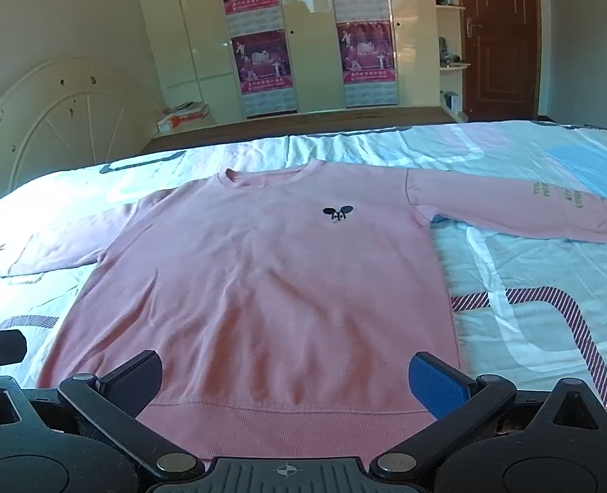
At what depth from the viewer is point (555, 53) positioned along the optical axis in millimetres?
2528

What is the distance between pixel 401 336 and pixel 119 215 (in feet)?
1.886

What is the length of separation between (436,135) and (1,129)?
148.6 cm

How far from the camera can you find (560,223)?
1.515 ft

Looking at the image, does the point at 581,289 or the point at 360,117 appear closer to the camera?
the point at 581,289

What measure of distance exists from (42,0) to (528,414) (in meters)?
2.143

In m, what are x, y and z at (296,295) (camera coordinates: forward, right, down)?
(0.424, -0.008, 0.055)

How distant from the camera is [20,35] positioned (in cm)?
110.6

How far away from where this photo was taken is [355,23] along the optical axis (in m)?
2.300

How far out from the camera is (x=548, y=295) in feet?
1.210

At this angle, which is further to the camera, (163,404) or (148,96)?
(148,96)

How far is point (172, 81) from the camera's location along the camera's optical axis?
2.563 m

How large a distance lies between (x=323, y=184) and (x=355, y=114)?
62.04 inches

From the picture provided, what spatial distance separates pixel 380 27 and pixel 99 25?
1.868 meters

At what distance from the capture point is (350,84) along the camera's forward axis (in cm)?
256.9

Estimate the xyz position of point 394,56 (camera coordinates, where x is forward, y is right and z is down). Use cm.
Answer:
(243.2, 67.3, -138.9)

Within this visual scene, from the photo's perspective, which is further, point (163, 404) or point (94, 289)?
point (94, 289)

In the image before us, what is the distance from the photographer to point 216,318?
1.335 feet

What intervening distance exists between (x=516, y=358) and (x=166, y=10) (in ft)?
9.602

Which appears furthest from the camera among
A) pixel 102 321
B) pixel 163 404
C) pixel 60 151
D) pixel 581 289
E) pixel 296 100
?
pixel 296 100

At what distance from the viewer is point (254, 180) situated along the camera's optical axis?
0.689 meters

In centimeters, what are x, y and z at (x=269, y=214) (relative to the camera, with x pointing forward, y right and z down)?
(58.2, -5.3, -5.0)

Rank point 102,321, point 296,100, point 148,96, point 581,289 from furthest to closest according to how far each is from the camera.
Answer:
1. point 296,100
2. point 148,96
3. point 102,321
4. point 581,289
